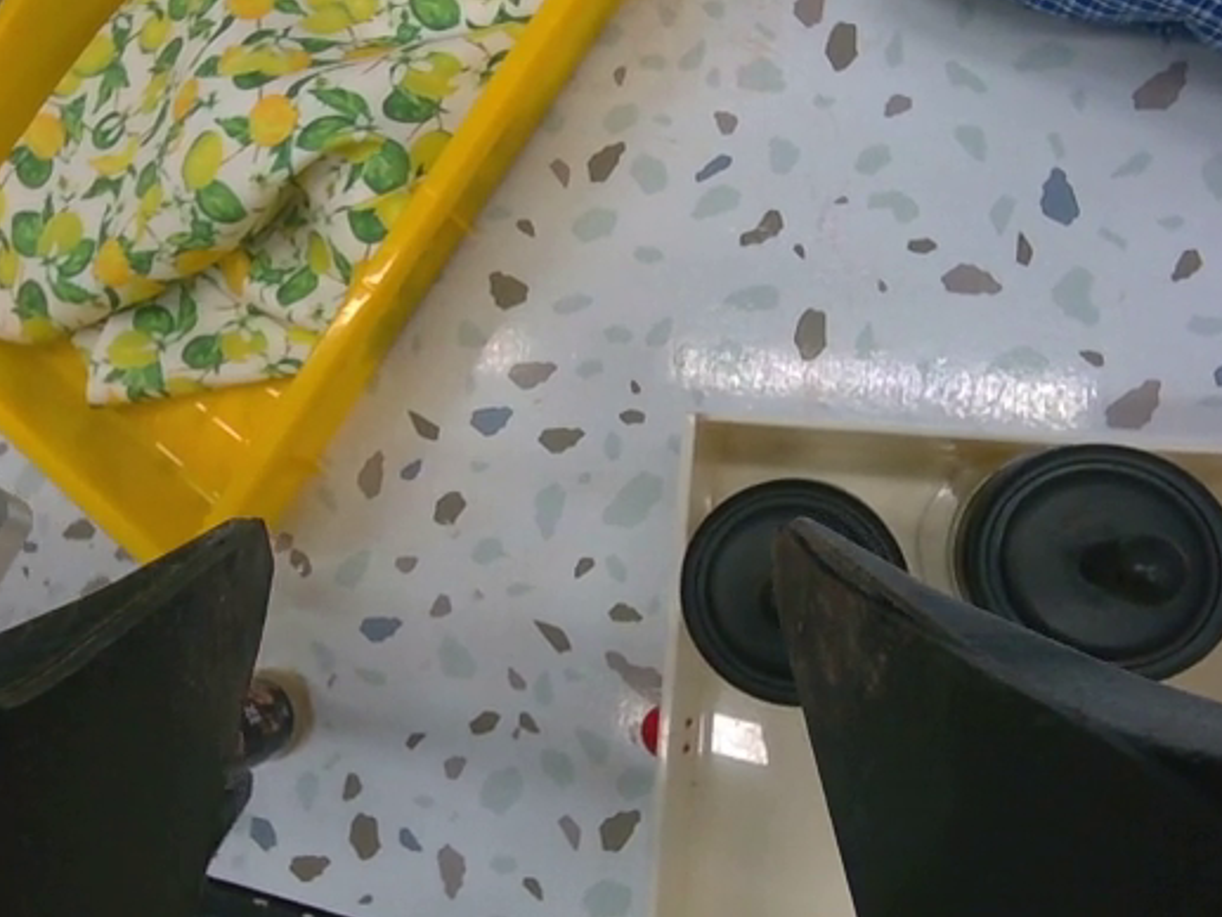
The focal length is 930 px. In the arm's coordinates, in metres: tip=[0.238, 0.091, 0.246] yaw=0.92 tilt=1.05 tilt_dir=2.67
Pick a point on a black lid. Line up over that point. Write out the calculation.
Black lid: pixel (729, 561)
Spot straight below the gripper: (666, 542)
Offset right in the picture ≈ 0.023 m
Offset up in the picture ≈ -0.006 m
Picture right, in the arm's axes = (cos(yaw), sin(yaw)) = (cos(0.92), sin(0.92)) = (0.606, 0.796)
Picture up, in the arm's axes = (-sin(yaw), cos(yaw)) = (-0.796, 0.606)
Move = offset right · picture right + offset up · picture up = 0.023 · (0.606, 0.796) + (-0.006) · (-0.796, 0.606) = (0.019, 0.015) m
New position = tip + move = (0.238, 0.091) + (0.019, 0.015) = (0.257, 0.106) m
Distance to move = √(0.019² + 0.015²) = 0.024 m
Lined up before the move (within 0.02 m)? 0.024 ≥ 0.02, so no
